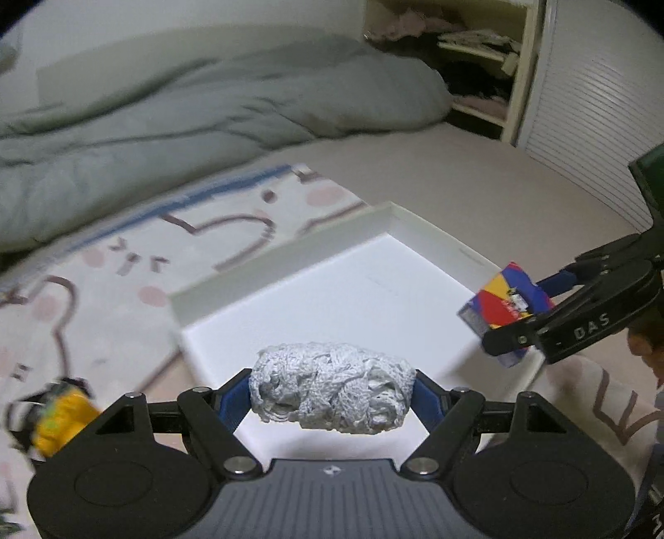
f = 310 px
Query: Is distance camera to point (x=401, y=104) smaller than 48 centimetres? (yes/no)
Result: No.
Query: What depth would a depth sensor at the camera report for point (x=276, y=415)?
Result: 13 centimetres.
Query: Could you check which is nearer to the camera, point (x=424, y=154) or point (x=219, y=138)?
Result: The nearer one is point (x=219, y=138).
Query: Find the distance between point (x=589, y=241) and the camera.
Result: 51 centimetres.
